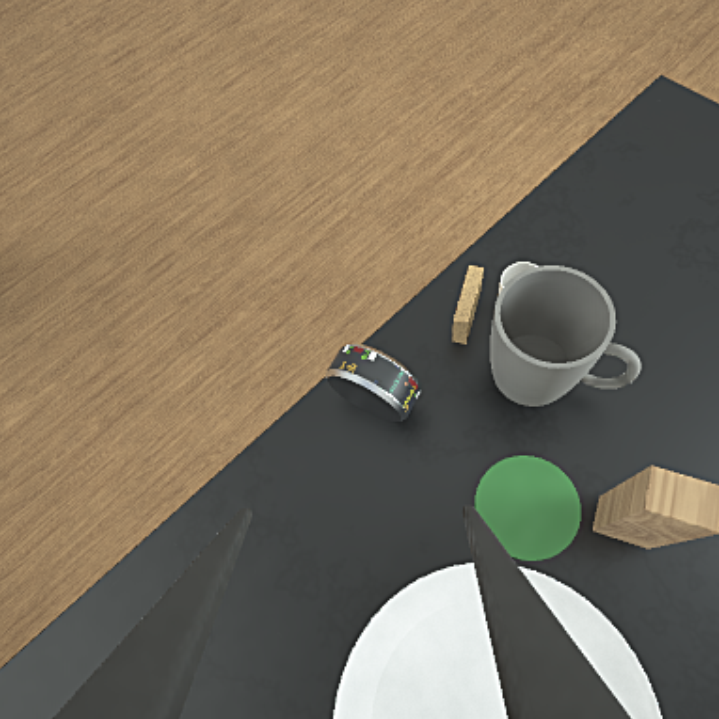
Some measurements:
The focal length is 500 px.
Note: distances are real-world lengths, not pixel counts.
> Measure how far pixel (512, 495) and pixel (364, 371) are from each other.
177 mm
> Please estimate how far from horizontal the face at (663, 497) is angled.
0°
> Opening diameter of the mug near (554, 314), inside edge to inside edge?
86 mm
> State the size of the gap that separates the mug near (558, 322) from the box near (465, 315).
26 mm
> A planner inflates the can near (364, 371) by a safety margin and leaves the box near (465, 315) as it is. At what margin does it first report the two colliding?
74 mm
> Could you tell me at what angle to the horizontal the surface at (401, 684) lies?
0°
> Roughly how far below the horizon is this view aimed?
63°
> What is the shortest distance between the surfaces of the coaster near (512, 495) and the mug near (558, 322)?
50 mm
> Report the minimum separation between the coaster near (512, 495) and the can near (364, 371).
90 mm
